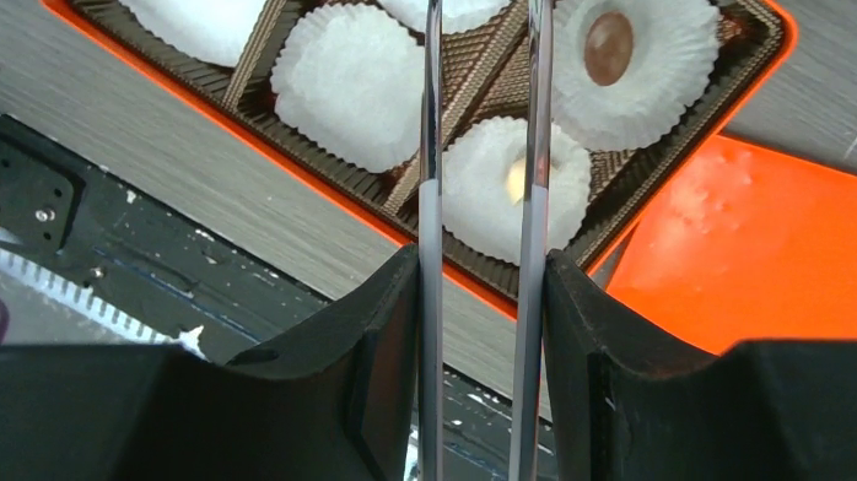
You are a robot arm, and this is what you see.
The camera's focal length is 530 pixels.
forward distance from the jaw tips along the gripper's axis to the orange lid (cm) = 9
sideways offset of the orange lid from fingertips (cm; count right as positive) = +18
